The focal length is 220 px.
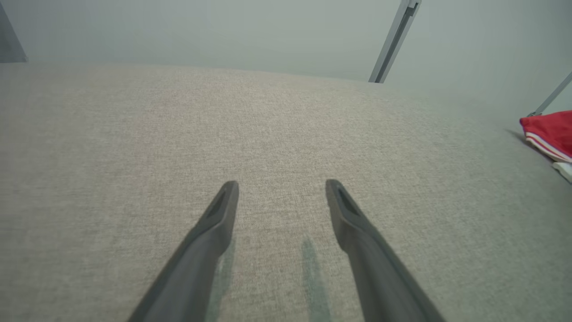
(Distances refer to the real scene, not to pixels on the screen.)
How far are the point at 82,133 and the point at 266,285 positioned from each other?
7.08 inches

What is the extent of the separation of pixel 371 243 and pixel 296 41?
611 mm

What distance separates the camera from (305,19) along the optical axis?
552mm

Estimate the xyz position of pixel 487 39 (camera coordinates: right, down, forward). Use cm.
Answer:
(69.9, -39.7, 71.0)

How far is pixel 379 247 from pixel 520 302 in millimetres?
164

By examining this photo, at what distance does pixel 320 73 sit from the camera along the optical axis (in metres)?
0.656

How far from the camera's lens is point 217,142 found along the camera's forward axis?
183mm

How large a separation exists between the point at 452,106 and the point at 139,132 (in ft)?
1.607

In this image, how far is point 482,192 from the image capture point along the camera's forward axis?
0.673ft

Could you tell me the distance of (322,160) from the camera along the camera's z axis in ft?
0.619

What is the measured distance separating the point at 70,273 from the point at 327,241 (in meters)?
0.136

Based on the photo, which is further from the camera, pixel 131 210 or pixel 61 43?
pixel 61 43

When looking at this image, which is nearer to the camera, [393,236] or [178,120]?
[393,236]

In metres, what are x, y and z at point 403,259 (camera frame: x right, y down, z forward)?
(0.076, 0.067, 0.138)

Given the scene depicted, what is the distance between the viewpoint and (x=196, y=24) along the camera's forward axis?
50.0 centimetres

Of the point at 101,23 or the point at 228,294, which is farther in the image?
the point at 101,23

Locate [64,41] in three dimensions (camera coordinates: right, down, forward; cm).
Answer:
(-48.7, -25.2, 45.6)

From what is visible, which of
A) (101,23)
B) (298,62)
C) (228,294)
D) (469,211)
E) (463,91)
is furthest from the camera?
(463,91)

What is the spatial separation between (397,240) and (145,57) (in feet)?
2.057

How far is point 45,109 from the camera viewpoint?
0.602ft

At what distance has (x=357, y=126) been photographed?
242 millimetres

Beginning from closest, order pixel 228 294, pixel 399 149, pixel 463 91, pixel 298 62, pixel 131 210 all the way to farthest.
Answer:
pixel 228 294, pixel 131 210, pixel 399 149, pixel 298 62, pixel 463 91

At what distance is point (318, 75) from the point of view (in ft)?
2.174
